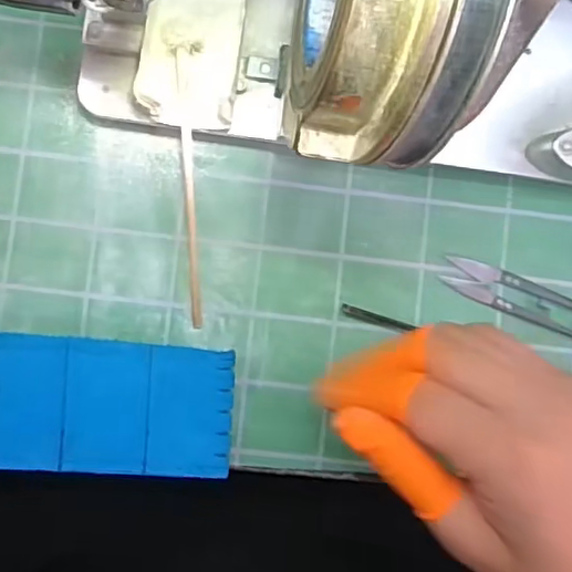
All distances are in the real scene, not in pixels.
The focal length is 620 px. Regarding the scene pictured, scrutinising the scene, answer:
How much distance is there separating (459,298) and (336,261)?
0.075m

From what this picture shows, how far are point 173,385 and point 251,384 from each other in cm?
5.1

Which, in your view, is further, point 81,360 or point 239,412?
point 239,412

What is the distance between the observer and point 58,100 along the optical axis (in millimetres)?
329

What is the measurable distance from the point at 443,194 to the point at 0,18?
0.278m

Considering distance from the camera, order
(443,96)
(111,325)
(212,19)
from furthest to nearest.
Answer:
(111,325), (212,19), (443,96)

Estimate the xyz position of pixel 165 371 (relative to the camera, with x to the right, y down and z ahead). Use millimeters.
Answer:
(-65, 44, 334)

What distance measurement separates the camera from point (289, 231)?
364mm

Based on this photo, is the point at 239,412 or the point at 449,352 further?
the point at 239,412

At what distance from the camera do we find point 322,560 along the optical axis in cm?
39.3

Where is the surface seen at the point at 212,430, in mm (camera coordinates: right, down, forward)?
(-41, 74, 342)

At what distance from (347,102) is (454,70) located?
1.36 inches

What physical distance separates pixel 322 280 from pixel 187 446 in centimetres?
11.8

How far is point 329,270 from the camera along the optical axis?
1.214 ft

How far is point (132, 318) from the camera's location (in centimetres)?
34.9

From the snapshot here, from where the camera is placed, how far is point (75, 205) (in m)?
0.337

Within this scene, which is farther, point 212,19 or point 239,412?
point 239,412

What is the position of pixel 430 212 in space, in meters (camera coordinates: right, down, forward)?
(0.083, -0.045, 0.379)

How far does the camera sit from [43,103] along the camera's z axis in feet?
1.077

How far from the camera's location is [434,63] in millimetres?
171

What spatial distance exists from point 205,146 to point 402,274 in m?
0.137

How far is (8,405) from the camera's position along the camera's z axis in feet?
1.043

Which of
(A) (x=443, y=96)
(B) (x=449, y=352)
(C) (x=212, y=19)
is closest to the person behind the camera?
(A) (x=443, y=96)
